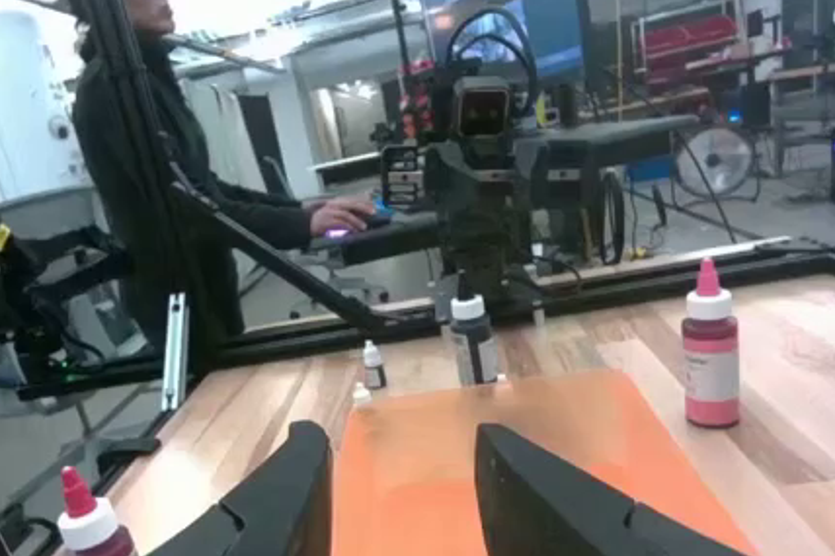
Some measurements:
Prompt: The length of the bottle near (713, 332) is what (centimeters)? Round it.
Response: 12

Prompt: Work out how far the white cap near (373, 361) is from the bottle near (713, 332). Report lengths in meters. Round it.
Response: 0.31

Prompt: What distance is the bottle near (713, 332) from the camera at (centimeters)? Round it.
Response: 43

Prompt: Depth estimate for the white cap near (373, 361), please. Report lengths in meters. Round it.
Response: 0.65

